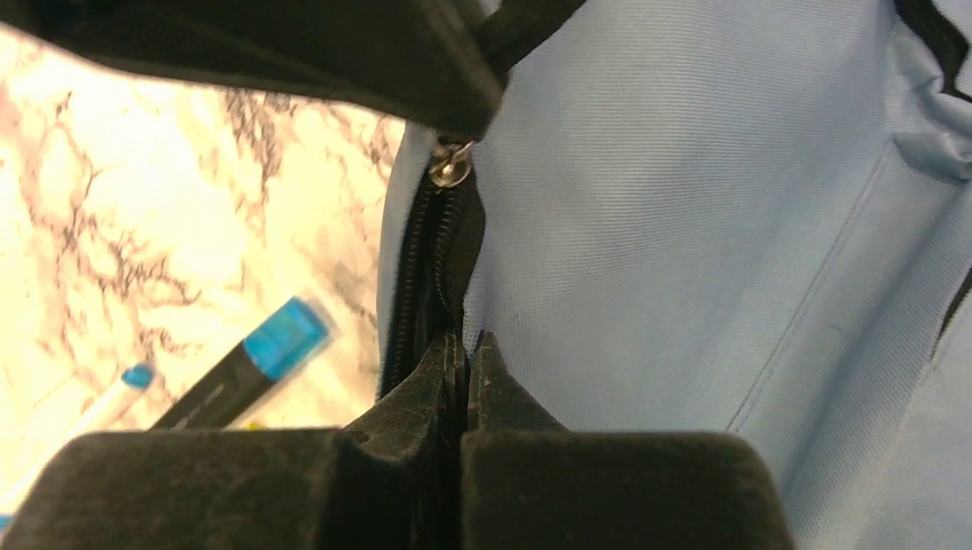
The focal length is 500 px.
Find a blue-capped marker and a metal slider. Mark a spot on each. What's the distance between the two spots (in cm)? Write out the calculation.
Blue-capped marker: at (247, 367), depth ≈ 23.6 cm
Metal slider: at (449, 170), depth ≈ 11.0 cm
Gap across the image ≈ 12.6 cm
Depth gap = 23.6 - 11.0 = 12.6 cm
Total distance = sqrt(gap across the image^2 + depth gap^2) = sqrt(12.6^2 + 12.6^2) = 17.8 cm
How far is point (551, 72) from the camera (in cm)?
17.2
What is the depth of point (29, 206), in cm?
27.3
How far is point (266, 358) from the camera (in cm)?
23.6
